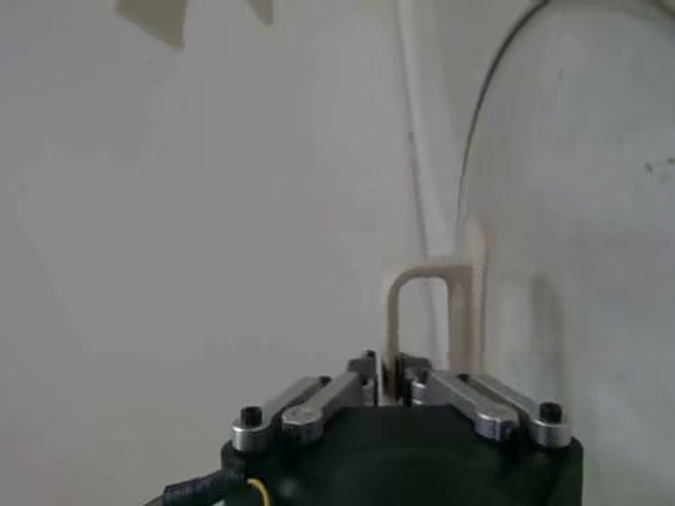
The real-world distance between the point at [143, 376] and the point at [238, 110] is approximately 38 cm.
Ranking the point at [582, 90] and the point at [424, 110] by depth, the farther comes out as the point at [424, 110].
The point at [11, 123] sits 59 cm from the camera.
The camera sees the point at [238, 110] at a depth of 58 cm.
